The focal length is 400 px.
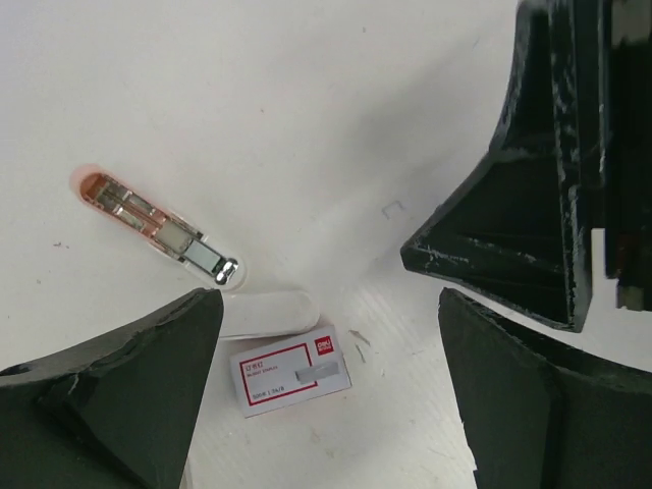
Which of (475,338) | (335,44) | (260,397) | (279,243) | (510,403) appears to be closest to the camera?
(510,403)

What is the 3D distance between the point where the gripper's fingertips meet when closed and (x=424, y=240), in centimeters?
5.1

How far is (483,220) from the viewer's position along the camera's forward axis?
14.5 centimetres

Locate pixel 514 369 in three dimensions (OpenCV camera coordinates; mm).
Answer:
(41, 26, 87)

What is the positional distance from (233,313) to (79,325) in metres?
0.120

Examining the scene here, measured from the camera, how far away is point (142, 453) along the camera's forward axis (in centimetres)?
9.1

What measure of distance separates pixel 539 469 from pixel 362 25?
12.02 inches

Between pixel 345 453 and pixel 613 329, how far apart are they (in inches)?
7.34

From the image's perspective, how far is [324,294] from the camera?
26.2 cm

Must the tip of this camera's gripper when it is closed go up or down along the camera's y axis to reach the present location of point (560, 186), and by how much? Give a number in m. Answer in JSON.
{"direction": "up", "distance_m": 0.035}

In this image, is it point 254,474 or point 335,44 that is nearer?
point 254,474

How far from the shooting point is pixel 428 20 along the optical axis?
0.974 feet

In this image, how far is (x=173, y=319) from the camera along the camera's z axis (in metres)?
0.109

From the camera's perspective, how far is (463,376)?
0.121m

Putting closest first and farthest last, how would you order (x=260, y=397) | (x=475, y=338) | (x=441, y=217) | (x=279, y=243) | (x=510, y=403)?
1. (x=510, y=403)
2. (x=475, y=338)
3. (x=441, y=217)
4. (x=260, y=397)
5. (x=279, y=243)

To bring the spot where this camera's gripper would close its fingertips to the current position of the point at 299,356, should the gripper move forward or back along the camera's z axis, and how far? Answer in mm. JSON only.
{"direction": "forward", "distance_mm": 93}

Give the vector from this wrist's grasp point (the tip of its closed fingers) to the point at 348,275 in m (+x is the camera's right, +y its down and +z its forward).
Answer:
(0.015, 0.000, 0.114)

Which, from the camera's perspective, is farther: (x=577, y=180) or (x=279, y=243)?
(x=279, y=243)

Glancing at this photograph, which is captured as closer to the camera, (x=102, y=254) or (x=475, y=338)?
(x=475, y=338)

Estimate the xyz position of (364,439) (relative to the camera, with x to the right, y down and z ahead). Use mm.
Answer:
(23, 118, 245)

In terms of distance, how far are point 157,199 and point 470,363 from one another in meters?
0.239

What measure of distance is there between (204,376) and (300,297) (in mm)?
116

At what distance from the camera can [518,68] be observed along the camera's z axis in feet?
0.328

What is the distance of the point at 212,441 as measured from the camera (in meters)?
0.247

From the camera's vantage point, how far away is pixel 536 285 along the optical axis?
0.142 m

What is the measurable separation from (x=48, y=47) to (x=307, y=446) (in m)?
0.348

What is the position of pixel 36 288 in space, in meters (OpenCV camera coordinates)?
(-0.198, 0.027, 0.270)
